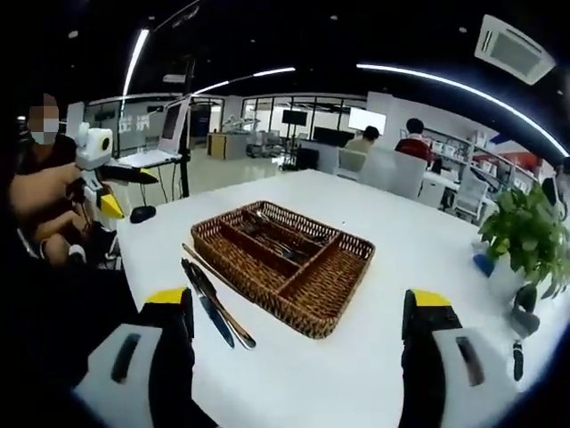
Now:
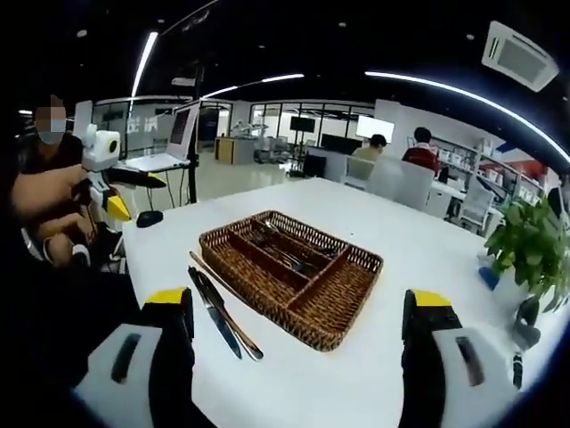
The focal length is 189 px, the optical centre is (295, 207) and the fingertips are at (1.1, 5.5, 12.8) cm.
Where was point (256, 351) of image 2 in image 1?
[248, 340]
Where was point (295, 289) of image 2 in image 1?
[286, 276]
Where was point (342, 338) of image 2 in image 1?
[334, 324]
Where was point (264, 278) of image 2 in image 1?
[256, 267]
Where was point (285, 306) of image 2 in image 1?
[275, 292]
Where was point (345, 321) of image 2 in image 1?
[337, 308]
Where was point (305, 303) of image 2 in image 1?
[296, 290]
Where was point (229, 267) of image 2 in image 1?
[220, 256]
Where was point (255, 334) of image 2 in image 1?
[246, 322]
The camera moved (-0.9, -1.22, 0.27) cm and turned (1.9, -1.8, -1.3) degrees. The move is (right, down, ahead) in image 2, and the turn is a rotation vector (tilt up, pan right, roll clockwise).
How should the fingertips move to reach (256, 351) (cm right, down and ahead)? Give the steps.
Match in image 1: (248, 340)
Lens distortion: too large to triangulate
Estimated depth ≈ 21.0 cm
Right of the camera ≈ -5.7 cm
Down from the camera ≈ 20.9 cm
From the fingertips = (right, down, depth) - fingertips = (-5.7, 20.9, 21.0) - (1.1, 5.5, 12.8) = (-6.8, 15.4, 8.2) cm
Is that point where the fingertips would close? no
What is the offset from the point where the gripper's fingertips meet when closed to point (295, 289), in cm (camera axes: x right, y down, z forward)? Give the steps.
Match in image 1: (286, 276)
Lens distortion: small
Corrected for the turn = (286, 276) rotated by (-1.9, 1.8, 1.3) degrees = (290, 283)
Shift in y = 283 - 289 = -6 px, too small to triangulate
Estimated depth ≈ 33.6 cm
Right of the camera ≈ 0.0 cm
Down from the camera ≈ 15.6 cm
From the fingertips = (right, down, depth) - fingertips = (0.0, 15.6, 33.6) - (1.1, 5.5, 12.8) = (-1.1, 10.1, 20.8) cm
Is that point where the fingertips would close? no
